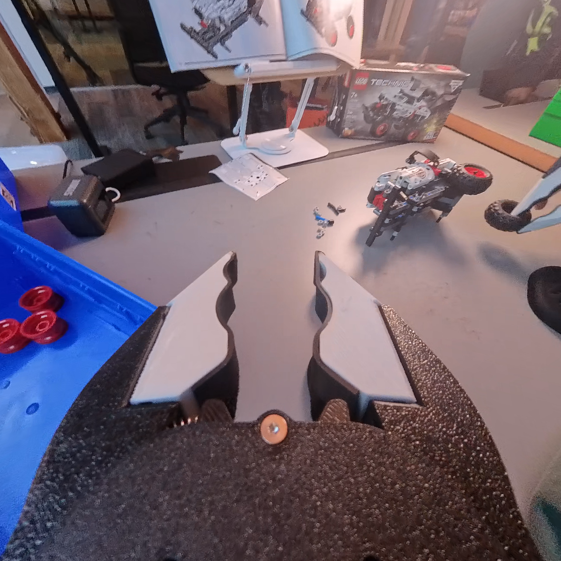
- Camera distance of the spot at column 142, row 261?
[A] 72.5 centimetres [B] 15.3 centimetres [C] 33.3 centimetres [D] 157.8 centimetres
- C
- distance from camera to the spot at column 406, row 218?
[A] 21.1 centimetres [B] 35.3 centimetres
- B
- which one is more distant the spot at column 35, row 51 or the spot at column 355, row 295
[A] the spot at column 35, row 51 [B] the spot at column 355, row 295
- A
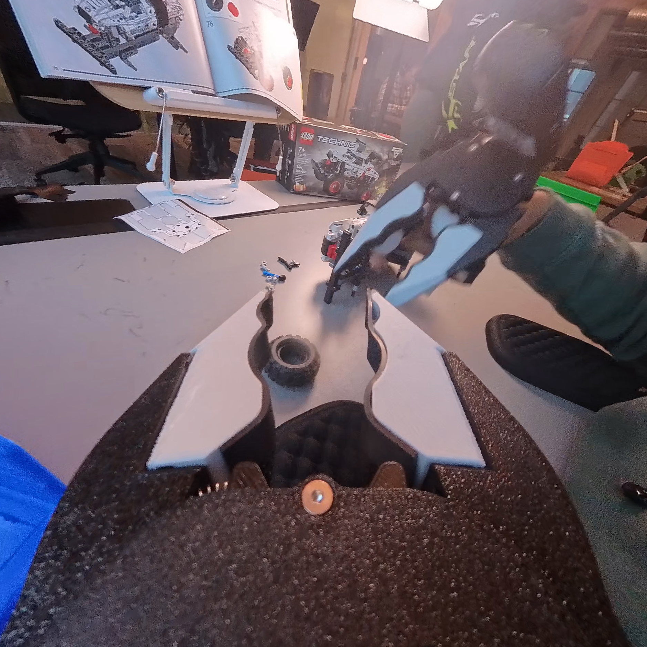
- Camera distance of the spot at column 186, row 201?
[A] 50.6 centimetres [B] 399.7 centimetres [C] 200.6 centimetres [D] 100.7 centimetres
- A
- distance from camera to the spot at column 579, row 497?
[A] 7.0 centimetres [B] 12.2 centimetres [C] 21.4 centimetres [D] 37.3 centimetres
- C
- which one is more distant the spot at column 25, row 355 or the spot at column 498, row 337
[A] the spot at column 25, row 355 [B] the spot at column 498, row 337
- B
